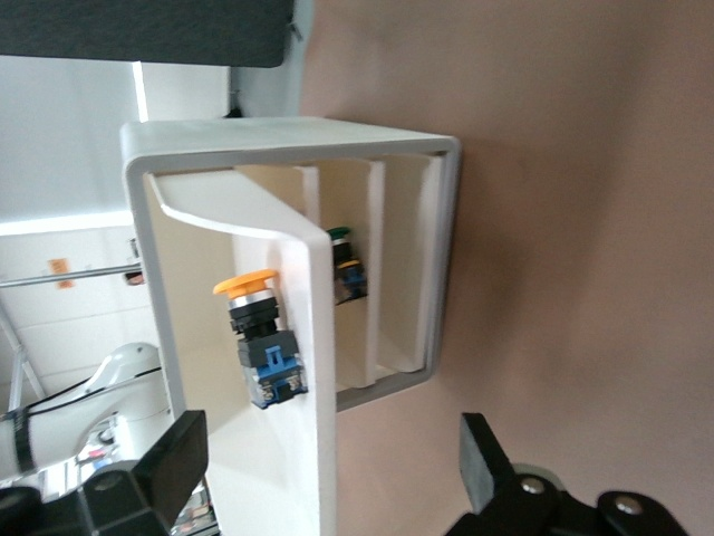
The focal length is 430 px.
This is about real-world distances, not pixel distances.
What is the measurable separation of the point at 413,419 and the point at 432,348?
14.0 cm

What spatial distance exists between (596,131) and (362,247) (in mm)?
228

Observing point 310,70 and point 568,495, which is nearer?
point 568,495

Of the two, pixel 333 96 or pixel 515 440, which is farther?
pixel 333 96

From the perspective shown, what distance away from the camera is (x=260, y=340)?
0.264 m

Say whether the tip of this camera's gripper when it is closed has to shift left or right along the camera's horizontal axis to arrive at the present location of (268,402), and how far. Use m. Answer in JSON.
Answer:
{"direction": "left", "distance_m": 0.044}

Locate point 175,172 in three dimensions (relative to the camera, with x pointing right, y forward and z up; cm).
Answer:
(-13.3, 31.0, 7.2)

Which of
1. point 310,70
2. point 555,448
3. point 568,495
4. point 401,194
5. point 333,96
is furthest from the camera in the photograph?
point 310,70

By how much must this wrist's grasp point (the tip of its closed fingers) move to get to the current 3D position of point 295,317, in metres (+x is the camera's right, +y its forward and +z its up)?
(-0.028, 0.087, 0.036)

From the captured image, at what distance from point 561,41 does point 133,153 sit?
315 millimetres

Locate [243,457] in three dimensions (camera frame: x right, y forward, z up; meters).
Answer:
(-0.113, 0.416, -0.178)

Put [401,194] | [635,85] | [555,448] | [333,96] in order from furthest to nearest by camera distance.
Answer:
[333,96] → [401,194] → [555,448] → [635,85]

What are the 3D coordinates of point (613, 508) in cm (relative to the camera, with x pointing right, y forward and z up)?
(5.6, 9.5, -5.2)

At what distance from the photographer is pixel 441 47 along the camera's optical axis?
422 millimetres

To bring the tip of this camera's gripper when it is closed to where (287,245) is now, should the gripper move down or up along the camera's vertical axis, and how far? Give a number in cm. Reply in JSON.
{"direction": "up", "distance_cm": 7.7}

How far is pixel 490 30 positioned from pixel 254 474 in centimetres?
44.7

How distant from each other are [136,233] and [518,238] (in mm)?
303

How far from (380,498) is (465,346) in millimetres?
408

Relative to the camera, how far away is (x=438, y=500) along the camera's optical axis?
557mm

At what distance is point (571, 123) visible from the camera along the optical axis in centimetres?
31.1

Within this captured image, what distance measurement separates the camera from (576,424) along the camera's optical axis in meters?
0.347

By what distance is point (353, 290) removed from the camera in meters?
0.444

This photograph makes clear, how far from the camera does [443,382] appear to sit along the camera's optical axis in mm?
508

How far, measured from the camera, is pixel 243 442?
426mm

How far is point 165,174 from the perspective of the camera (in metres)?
0.306

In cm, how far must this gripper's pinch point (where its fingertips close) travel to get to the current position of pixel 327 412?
8.8

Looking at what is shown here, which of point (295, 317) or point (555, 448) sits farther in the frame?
point (555, 448)
